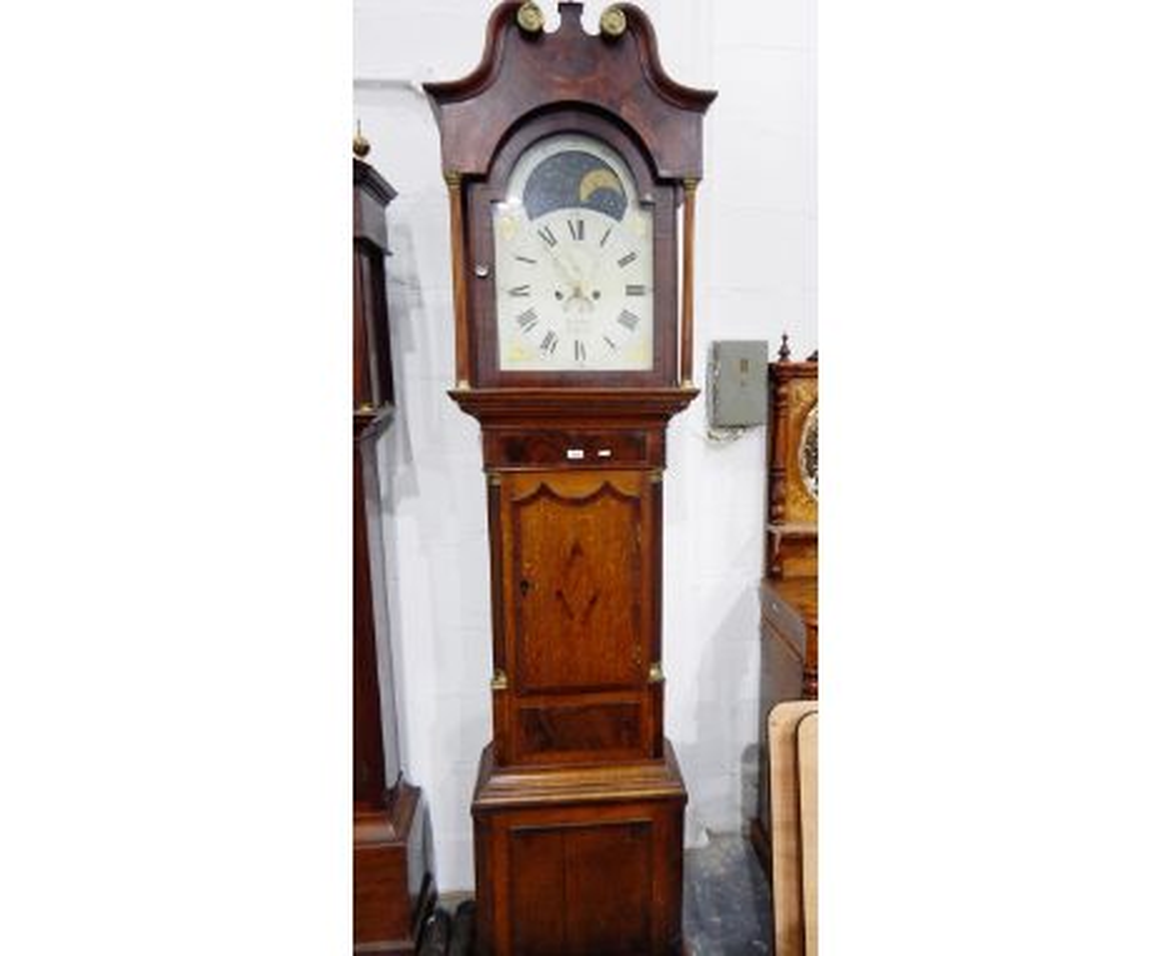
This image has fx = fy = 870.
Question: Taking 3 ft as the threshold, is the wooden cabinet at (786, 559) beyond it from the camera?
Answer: yes

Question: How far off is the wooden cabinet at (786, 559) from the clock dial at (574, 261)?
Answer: approx 3.2 ft

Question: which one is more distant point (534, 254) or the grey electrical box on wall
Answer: Farther: the grey electrical box on wall

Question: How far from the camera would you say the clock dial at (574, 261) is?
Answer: It's roughly 5.7 ft from the lens.

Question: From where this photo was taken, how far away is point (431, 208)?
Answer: The camera is 6.8 ft from point (431, 208).

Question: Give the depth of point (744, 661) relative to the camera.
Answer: Somewhere near 7.7 ft.

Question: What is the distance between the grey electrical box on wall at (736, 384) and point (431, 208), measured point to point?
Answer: roughly 2.8 ft

